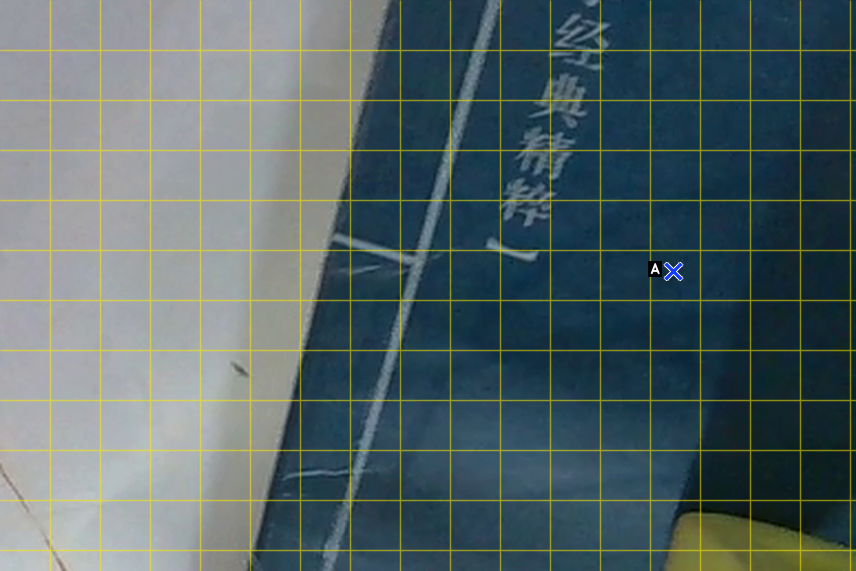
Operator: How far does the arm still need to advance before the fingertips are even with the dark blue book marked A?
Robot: The dark blue book marked A lies ahead of the gripper tips, along the gripper axis, by 0.6 cm.
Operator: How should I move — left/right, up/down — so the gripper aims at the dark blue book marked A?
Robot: To line the gripper up with the dark blue book marked A, it should move 3.4 cm right and 3.3 cm up.
